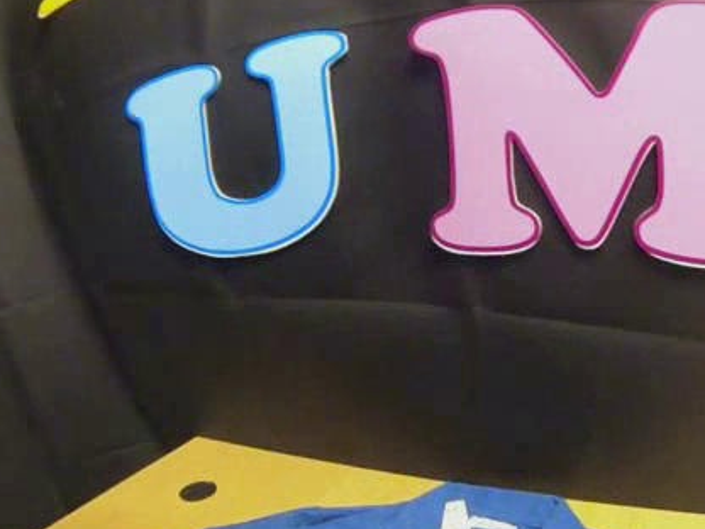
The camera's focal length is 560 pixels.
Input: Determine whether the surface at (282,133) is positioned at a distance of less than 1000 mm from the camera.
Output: yes
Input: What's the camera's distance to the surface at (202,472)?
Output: roughly 701 mm
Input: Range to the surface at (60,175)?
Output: roughly 795 mm
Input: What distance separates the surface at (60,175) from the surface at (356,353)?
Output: roughly 593 mm
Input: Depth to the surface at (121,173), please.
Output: roughly 731 mm
